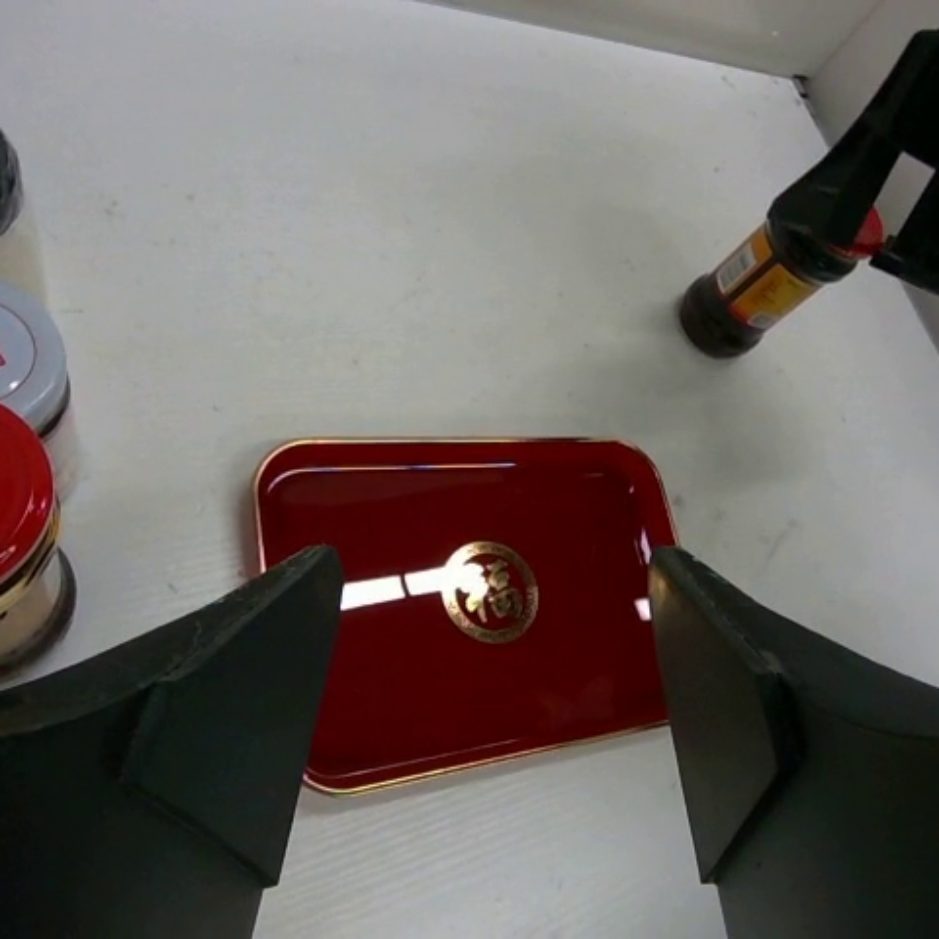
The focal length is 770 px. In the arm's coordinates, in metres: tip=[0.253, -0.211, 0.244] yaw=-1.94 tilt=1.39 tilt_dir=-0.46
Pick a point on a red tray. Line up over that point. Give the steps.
Red tray: at (493, 644)
Spot straight below the gripper: (273, 741)
Offset right in the picture ≈ 0.104 m
Offset up in the picture ≈ 0.055 m
Picture right, in the arm's axes = (cos(yaw), sin(yaw)) = (cos(-1.94), sin(-1.94)) = (-0.361, -0.933)
Picture up, in the arm's axes = (-sin(yaw), cos(yaw)) = (0.933, -0.361)
Move = offset right × picture right + offset up × picture up = 0.104 × (-0.361, -0.933) + 0.055 × (0.933, -0.361) = (0.014, -0.117) m
Target = tip + move = (0.253, -0.211) + (0.014, -0.117) = (0.267, -0.328) m
Length of the move = √(0.014² + (-0.117)²) = 0.118 m
Lined up before the move (within 0.02 m)? 0.118 ≥ 0.02, so no
